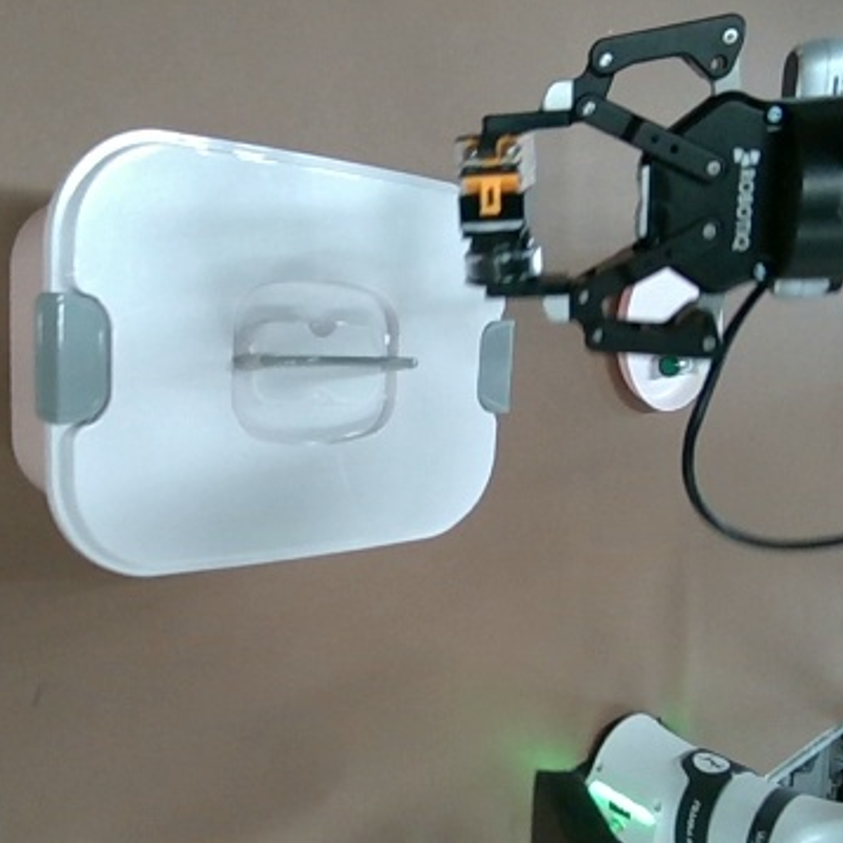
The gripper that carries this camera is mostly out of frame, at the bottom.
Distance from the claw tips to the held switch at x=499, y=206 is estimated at 0.321 metres.
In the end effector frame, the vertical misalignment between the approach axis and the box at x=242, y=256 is 0.153 metres up.
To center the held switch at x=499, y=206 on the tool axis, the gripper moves 0.091 metres right and 0.161 metres up.
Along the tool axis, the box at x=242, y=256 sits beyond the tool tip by 0.359 metres.
